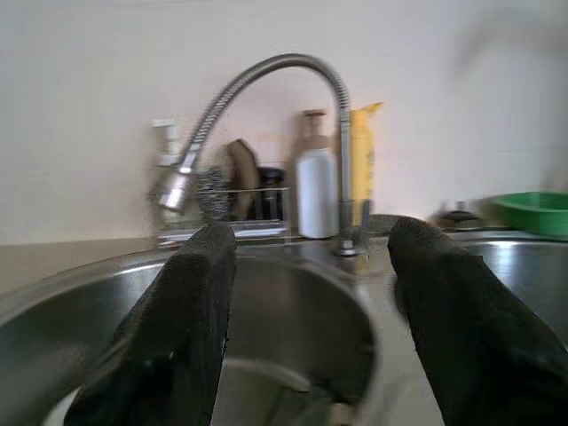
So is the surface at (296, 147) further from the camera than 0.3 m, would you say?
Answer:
yes
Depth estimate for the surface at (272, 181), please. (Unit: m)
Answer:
0.525 m
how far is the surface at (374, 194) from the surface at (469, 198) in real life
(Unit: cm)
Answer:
16.2 cm
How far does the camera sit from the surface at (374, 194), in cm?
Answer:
58.0 cm
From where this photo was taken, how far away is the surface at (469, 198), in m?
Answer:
0.590 m
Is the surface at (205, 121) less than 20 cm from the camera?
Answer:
no
